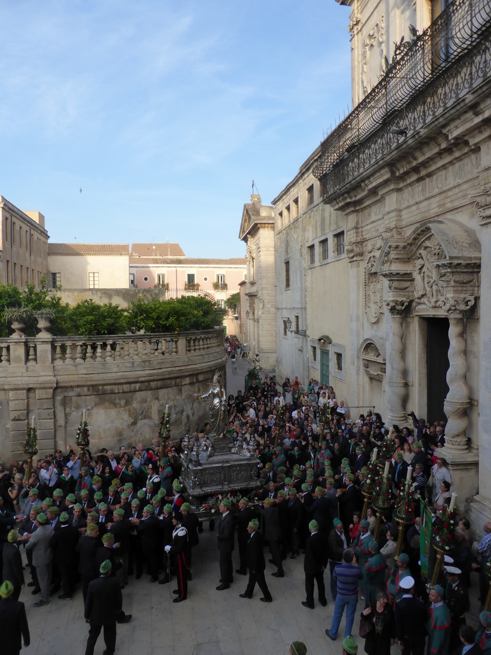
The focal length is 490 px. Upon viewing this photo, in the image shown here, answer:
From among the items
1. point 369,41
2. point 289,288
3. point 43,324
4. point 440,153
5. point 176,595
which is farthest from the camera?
point 289,288

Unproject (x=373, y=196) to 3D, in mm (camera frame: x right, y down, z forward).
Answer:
(3751, -3845, 14523)

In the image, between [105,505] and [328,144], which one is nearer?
[105,505]

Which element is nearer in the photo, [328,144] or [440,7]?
[440,7]

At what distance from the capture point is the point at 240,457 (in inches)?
357

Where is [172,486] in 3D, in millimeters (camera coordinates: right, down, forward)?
(-1433, 3109, 9664)

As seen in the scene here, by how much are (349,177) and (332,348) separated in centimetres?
699

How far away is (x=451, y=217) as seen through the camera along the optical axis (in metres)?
10.6

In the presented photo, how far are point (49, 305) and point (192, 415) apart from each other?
5.33 meters

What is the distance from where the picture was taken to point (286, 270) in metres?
28.0

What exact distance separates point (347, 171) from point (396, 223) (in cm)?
310

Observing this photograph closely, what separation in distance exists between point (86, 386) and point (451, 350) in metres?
8.99

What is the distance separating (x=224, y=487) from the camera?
28.9ft

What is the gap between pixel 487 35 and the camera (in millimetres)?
8203

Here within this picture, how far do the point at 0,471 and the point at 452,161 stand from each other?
12.0m

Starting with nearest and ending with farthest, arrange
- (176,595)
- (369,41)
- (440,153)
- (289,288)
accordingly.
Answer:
(176,595), (440,153), (369,41), (289,288)

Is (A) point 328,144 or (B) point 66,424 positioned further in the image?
(A) point 328,144

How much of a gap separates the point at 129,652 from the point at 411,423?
8730 mm

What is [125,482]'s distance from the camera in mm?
10078

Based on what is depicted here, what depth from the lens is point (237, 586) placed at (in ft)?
25.8

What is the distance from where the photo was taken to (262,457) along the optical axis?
1149cm

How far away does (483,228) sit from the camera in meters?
9.15

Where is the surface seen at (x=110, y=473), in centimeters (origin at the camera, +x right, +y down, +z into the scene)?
(-284, 307, 1037)
